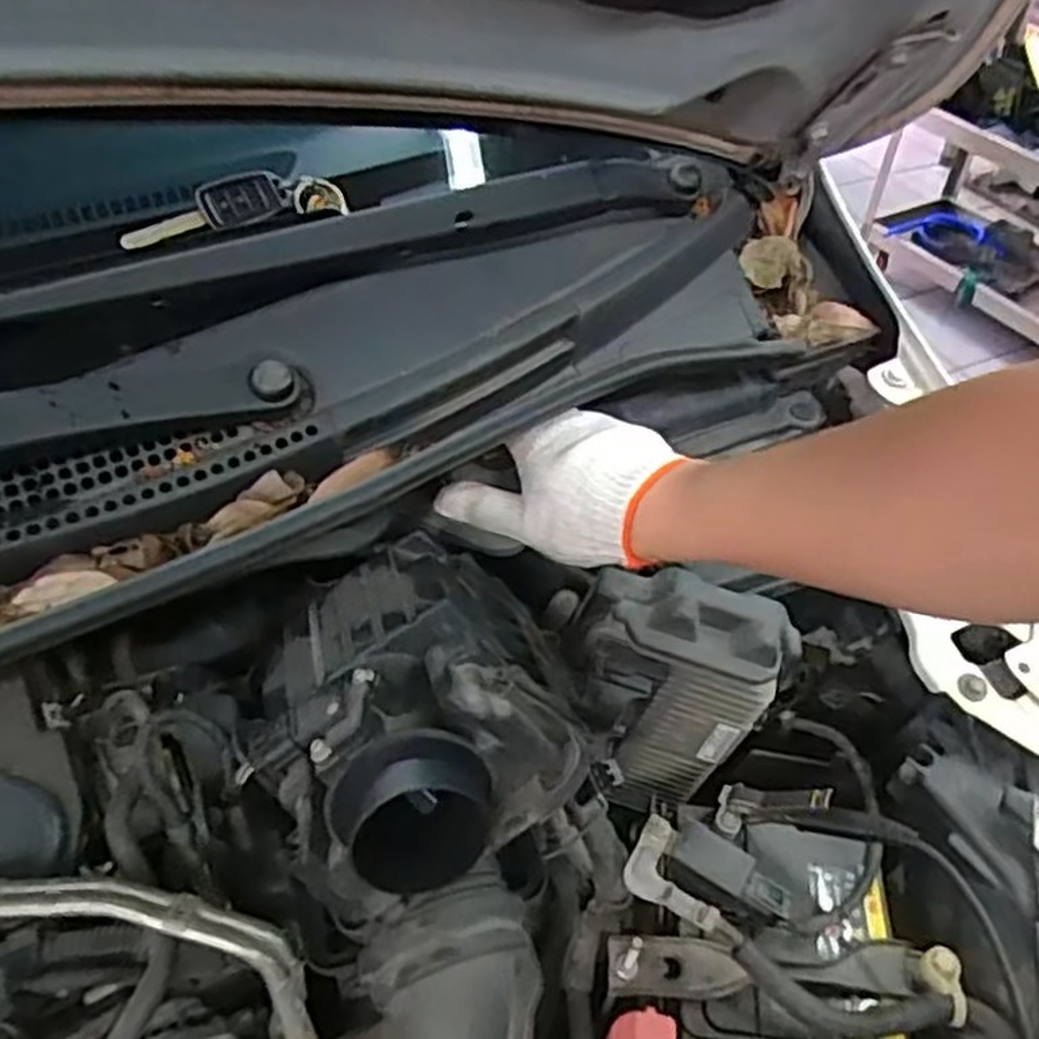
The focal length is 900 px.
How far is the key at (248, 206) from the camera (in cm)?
50.8
